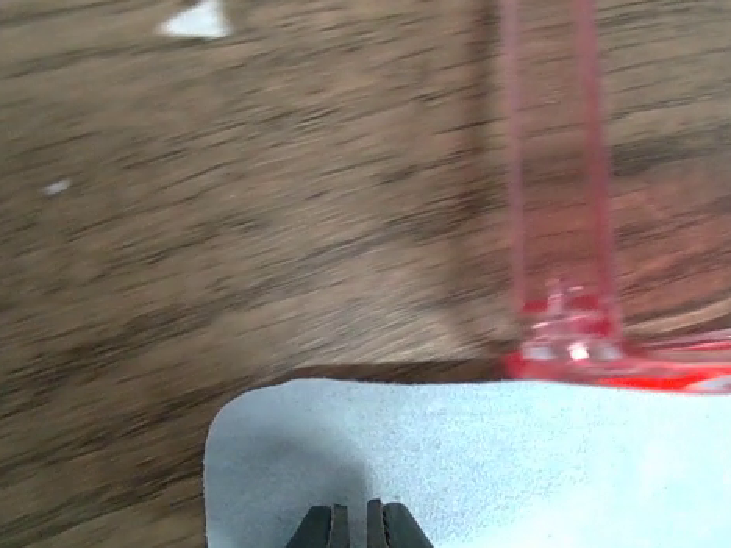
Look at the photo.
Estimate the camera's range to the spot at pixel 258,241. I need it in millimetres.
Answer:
87
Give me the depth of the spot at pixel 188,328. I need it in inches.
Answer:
3.3
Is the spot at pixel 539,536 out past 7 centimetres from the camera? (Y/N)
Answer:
Y.
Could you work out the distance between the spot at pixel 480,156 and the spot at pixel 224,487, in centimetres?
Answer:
6.4
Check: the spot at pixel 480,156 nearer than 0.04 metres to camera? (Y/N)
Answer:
N.
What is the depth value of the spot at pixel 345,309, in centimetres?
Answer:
9.2
